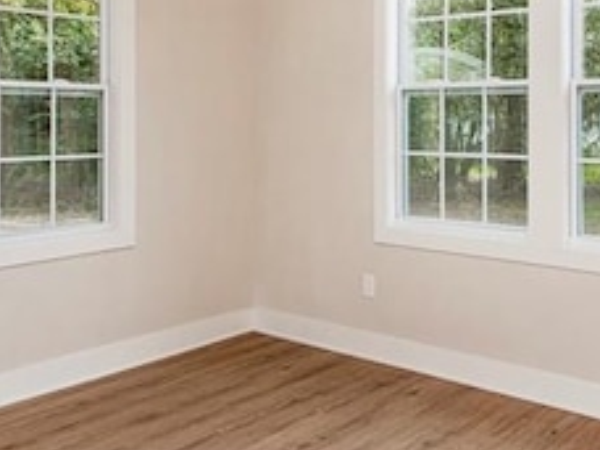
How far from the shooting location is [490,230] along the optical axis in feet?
12.7

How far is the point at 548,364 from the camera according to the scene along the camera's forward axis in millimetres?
3611

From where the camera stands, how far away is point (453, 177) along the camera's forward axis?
4.06 meters

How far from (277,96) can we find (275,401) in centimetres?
188

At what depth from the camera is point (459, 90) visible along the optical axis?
13.0 ft

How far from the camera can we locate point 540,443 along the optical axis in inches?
127

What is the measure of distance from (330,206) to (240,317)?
0.95m

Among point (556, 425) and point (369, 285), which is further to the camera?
point (369, 285)

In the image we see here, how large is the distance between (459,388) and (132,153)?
84.3 inches

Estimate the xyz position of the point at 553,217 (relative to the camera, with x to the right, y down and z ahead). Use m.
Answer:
(1.21, -0.04, 3.52)

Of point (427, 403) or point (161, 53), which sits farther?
point (161, 53)

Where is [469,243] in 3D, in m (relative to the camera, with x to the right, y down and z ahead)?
(0.88, 0.09, 3.88)

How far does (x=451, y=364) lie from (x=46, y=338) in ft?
6.67

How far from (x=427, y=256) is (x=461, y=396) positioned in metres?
0.73

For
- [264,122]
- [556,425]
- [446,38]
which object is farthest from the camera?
[264,122]

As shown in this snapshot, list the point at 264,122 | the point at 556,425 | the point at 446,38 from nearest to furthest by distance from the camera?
the point at 556,425 < the point at 446,38 < the point at 264,122

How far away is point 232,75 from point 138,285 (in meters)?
1.37

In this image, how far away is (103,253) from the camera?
432 cm

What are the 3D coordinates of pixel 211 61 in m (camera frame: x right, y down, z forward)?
(-0.51, -1.00, 4.67)

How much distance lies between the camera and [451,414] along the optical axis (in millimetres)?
3578

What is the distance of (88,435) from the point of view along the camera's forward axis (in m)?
3.58

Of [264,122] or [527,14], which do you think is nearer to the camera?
[527,14]

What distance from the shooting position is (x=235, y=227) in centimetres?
492
